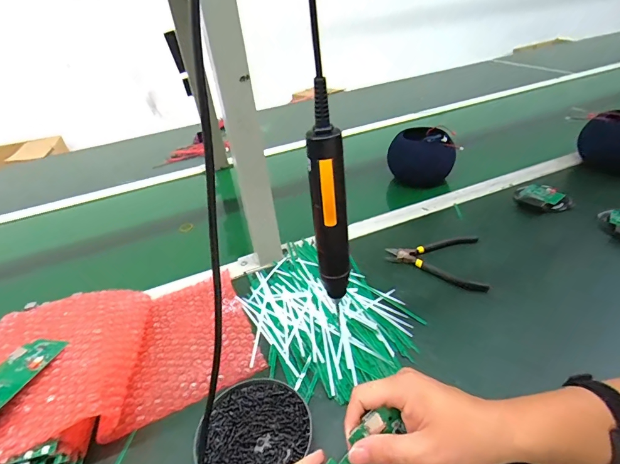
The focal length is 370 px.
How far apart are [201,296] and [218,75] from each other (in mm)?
311

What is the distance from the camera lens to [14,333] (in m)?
0.448

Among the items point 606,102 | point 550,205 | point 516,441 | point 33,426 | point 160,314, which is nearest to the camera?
point 516,441

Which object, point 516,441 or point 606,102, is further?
point 606,102

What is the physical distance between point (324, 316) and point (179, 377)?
194 millimetres

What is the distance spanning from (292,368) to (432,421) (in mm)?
190

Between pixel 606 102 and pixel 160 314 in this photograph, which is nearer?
pixel 160 314

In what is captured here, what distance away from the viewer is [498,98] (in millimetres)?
1363

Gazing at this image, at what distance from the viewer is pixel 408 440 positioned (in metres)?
0.290

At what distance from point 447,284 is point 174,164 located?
0.823 m

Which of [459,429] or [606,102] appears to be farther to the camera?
[606,102]

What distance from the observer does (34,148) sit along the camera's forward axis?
81.70 inches

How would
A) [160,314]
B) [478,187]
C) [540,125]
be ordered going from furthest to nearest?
[540,125]
[478,187]
[160,314]

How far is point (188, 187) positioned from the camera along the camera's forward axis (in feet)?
3.244

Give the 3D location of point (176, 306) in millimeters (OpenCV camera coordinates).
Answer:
(-196, 109, 542)

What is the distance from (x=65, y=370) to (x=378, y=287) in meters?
0.394

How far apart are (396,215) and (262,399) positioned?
435 mm

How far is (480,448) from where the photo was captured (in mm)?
285

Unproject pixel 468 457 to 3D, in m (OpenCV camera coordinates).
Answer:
(0.122, 0.174, 0.285)

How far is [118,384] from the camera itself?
396 mm

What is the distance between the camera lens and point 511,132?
1.050m

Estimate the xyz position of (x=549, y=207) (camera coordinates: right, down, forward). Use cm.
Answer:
(43.2, -4.4, 66.6)

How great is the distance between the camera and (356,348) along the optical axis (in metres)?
0.450
